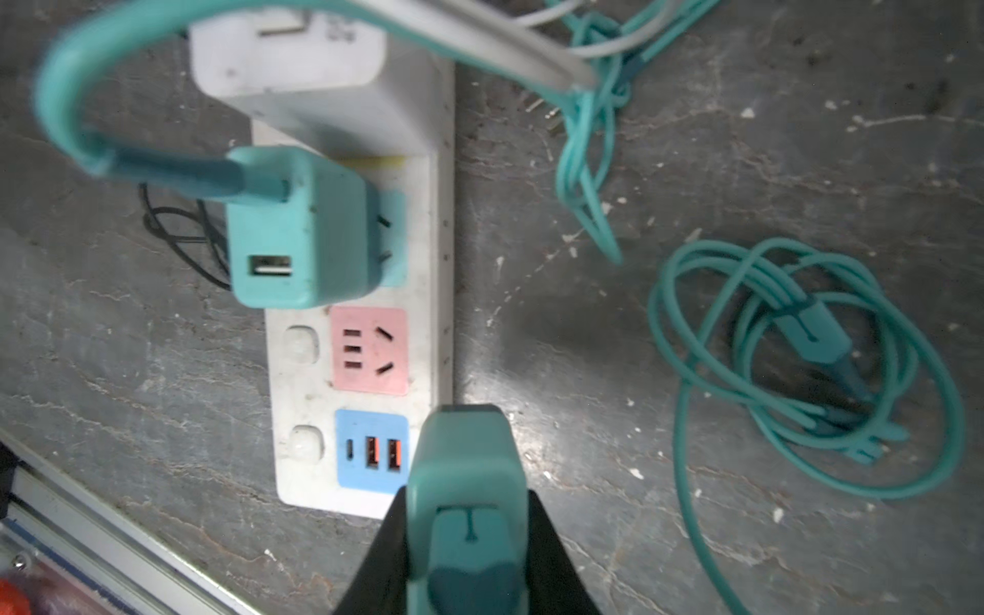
The scene depth at the power strip seen at (298, 383) is 15 centimetres.
Counting only the direction the gripper points, the teal charger seen at (298, 234) is ahead of the jaw tips by 3 centimetres.
Lining up the fingers on the pink socket seen at (369, 351) means moving them 4 centimetres left and 1 centimetre up.
Getting the TCP in line with the teal plug seen at (463, 457) takes 0 centimetres left and 3 centimetres up.
The pink socket seen at (369, 351) lies ahead of the gripper tips, along the gripper axis, by 6 centimetres.
